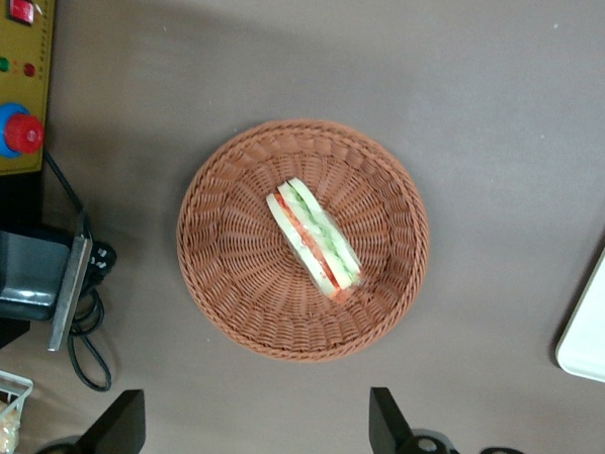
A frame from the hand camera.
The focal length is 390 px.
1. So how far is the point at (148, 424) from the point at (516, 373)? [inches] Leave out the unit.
21.4
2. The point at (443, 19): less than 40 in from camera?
yes
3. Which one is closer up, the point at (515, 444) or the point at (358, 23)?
point at (358, 23)
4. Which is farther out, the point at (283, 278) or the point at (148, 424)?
point at (148, 424)
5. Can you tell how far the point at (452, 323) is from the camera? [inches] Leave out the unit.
20.6
